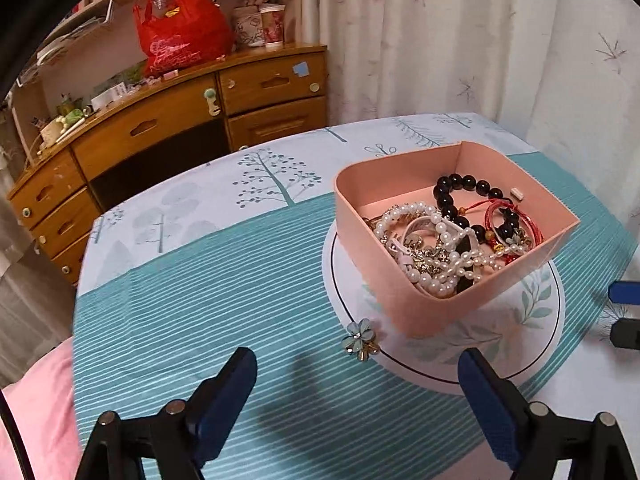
1. Which direction on screen, down or up, brings the wooden dresser to the teal-striped cloth near (200, 287)?
(1) down
(2) up
1
2. Against the blue flower brooch, is the wooden dresser nearer to or farther from the camera? Choose closer or farther.
(1) farther
(2) closer
1
3. Moving the pink box near (427, 300) toward the wooden dresser: is that a move to the left or to the right in this view?
(1) left
(2) right
1
4. To get the teal-striped cloth near (200, 287) over to the blue flower brooch, would it have to go right or left in the image?
(1) right
(2) left
1
5. To put the wooden dresser at the pink box near (427, 300), which way in the frame must it move? Choose up or down.
(1) up
(2) down
2
